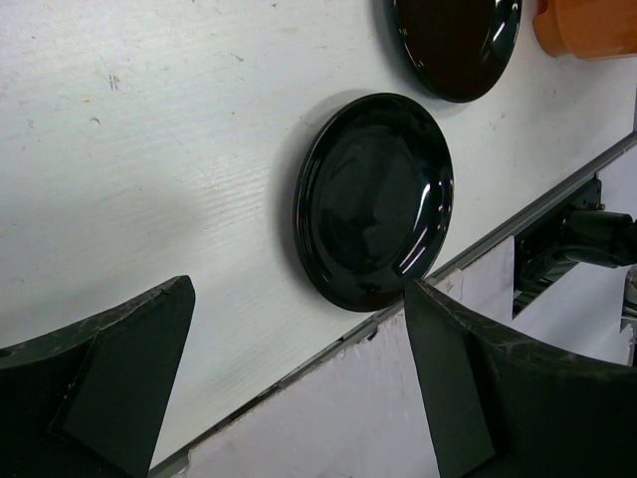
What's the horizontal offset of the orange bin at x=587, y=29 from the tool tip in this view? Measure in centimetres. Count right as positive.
+23.9
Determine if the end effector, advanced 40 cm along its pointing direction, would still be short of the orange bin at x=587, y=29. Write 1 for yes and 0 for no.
0
